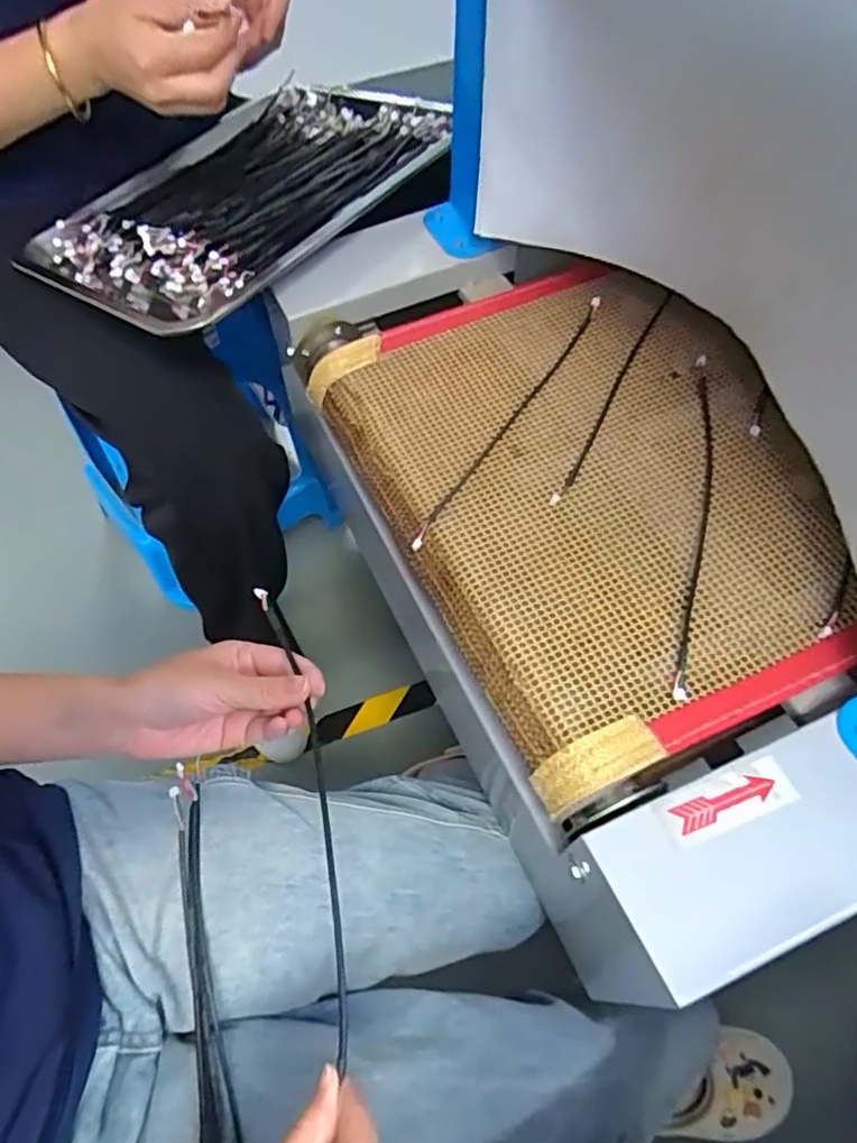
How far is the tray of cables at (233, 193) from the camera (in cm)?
63.5
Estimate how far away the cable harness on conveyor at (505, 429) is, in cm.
50.2
